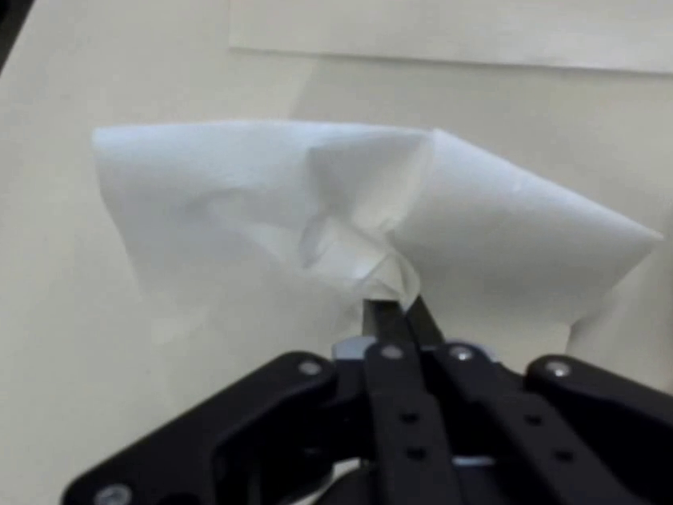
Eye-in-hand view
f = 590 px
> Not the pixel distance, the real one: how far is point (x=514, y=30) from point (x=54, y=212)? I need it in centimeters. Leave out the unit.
15.4
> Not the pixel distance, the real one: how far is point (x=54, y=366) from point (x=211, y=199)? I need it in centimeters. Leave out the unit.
8.4
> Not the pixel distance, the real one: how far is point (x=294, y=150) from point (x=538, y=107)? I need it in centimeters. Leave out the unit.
8.8
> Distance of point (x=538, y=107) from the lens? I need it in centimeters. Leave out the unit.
19.3
